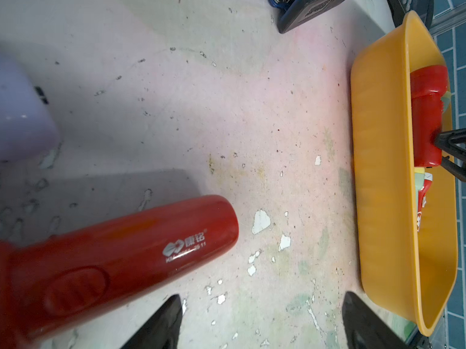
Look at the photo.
- hand-frame displacement to the stapler at 304,0: Right: 1.4 inches, up: 5.3 inches, forward: 5.9 inches.
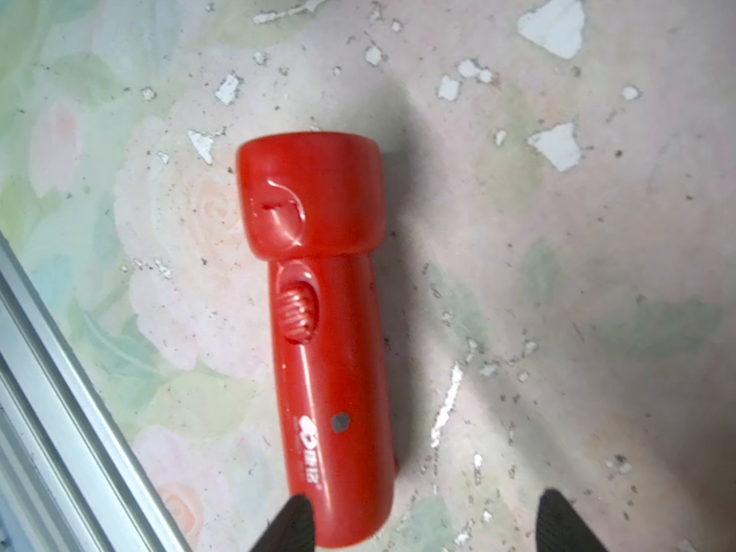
- hand-frame displacement to the red flashlight at 311,177: Left: 1.2 inches, up: 2.3 inches, forward: 2.1 inches.
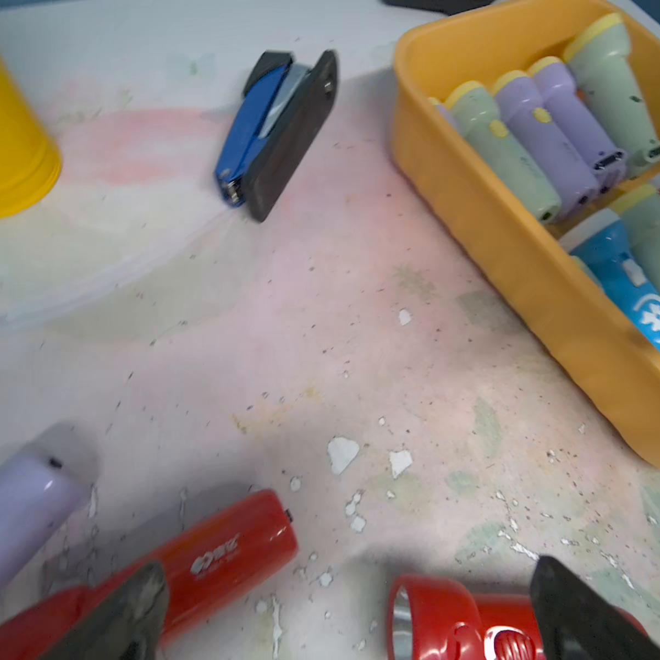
- hand-frame displacement to the stapler at 289,92: Left: 1.8 inches, up: 5.0 inches, forward: 11.2 inches.
